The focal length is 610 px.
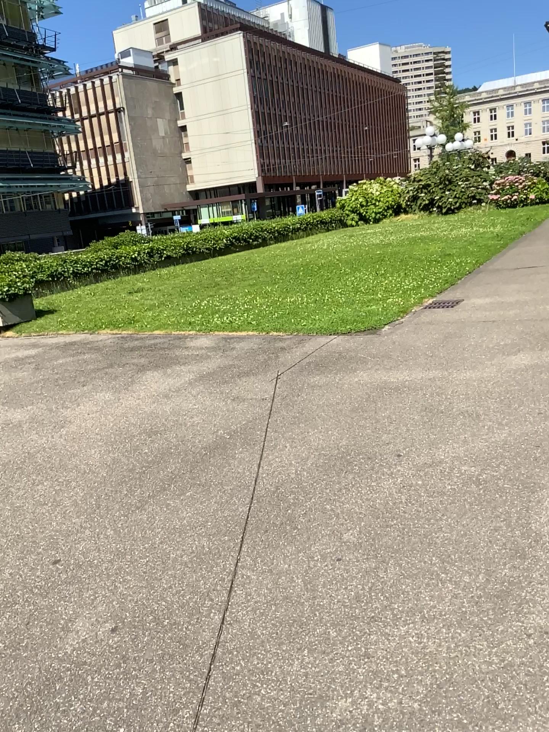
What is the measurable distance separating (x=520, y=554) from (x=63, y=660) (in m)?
1.71

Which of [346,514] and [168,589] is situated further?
[346,514]

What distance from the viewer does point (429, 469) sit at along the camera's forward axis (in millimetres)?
3113

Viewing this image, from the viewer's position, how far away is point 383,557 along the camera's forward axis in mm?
2424

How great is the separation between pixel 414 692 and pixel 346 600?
1.53 ft

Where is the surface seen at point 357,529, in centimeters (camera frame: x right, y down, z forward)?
(37, 75, 265)

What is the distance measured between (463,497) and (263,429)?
59.7 inches

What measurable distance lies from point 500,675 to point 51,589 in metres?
1.75

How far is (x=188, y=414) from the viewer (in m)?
4.44

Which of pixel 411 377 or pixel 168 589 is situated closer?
pixel 168 589

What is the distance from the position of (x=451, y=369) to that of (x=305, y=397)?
1.20 m

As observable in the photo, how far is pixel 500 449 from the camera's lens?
3.21 meters

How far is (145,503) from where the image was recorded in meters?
3.15

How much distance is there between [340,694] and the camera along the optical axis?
1.79 meters

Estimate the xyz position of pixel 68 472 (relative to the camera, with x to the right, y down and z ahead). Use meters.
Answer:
(-1.23, 0.69, 3.66)

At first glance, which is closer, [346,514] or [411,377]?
[346,514]

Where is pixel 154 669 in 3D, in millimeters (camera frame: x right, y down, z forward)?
(-392, 1026, 2002)

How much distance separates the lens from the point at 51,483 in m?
3.53

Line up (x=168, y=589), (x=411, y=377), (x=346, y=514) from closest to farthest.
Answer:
(x=168, y=589) < (x=346, y=514) < (x=411, y=377)

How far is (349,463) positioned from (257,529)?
2.49 feet

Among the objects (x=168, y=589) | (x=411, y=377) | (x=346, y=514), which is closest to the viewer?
(x=168, y=589)

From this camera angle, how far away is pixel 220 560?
8.36 ft

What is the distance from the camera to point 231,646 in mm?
2049
